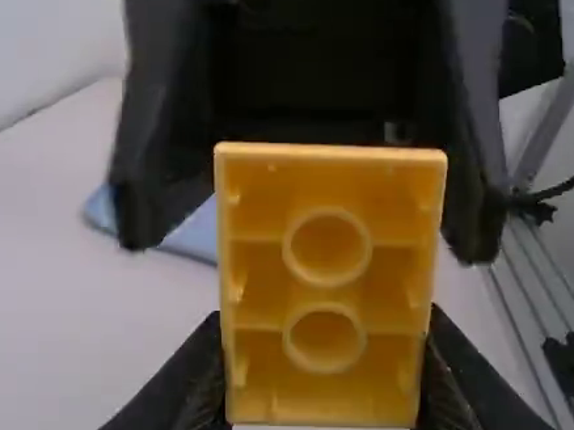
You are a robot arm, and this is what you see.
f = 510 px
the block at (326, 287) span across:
3.2 cm
